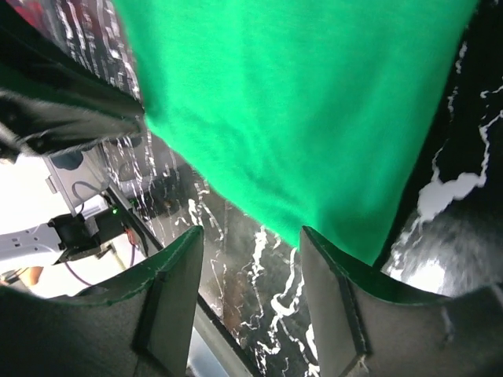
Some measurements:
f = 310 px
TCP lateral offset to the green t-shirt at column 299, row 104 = Right 23 millimetres
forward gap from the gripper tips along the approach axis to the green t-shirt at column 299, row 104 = 40 millimetres
